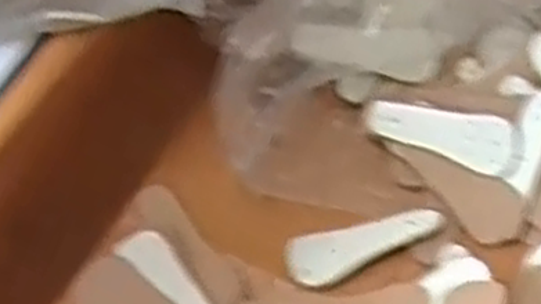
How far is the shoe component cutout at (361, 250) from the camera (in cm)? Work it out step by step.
Edge pixels: (284, 260), (446, 222)
True span ≈ 6.4 cm
Span in the image = √((446 − 284)² + (260 − 222)²) = 166 px
Focal length ≈ 1050 px
Distance = focal length × true span / span in the image = 1050 × 6.4 / 166 = 40.5 cm
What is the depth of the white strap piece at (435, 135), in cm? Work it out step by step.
Edge pixels: (364, 115), (515, 153)
True span ≈ 6.2 cm
Span in the image = √((515 − 364)² + (153 − 115)²) = 156 px
Distance = focal length × true span / span in the image = 1050 × 6.2 / 156 = 41.7 cm
